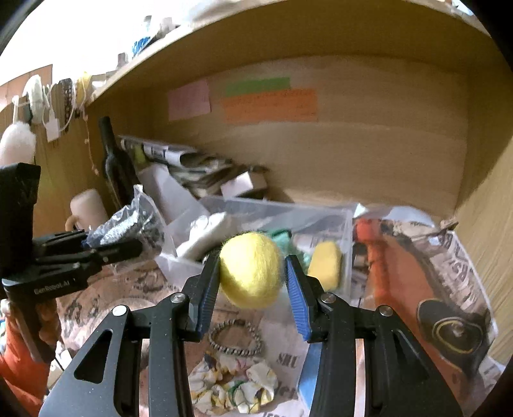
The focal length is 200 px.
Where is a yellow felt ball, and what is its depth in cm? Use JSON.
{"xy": [249, 270], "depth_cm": 10.4}
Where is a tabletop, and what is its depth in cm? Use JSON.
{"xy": [135, 289], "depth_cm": 26.7}
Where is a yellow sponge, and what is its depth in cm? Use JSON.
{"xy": [325, 263], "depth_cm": 20.9}
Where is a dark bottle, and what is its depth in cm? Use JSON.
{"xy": [114, 167], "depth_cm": 31.6}
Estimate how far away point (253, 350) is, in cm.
17.7
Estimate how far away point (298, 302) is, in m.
0.083
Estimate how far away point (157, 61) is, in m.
0.194
